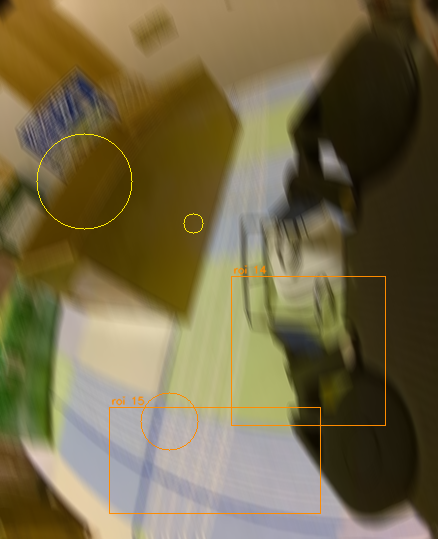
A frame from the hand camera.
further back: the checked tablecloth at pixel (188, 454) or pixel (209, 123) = pixel (209, 123)
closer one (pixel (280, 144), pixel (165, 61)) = pixel (280, 144)
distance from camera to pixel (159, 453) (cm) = 17.8
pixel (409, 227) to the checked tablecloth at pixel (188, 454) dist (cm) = 20.9
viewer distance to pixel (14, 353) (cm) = 26.9
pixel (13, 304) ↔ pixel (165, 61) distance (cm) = 100.8
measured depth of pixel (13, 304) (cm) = 30.7
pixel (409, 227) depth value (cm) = 4.0
